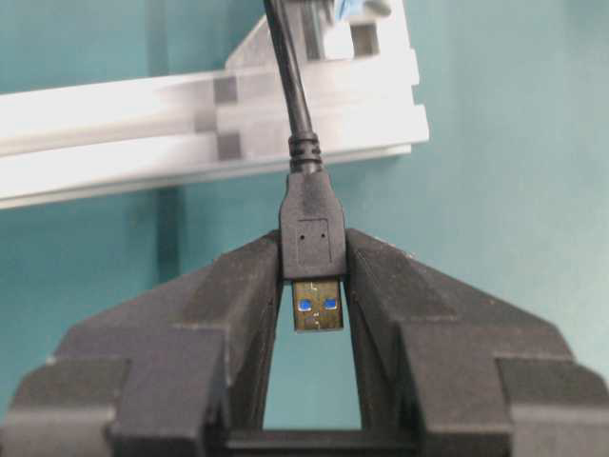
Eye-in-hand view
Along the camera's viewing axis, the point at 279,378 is 0.210 meters out.
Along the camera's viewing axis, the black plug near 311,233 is 0.136 meters out.
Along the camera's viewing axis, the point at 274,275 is 0.135 meters out.
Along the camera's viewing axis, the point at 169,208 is 0.209 meters out.
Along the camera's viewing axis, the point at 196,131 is 0.185 meters out.
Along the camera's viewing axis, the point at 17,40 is 0.207 meters out.
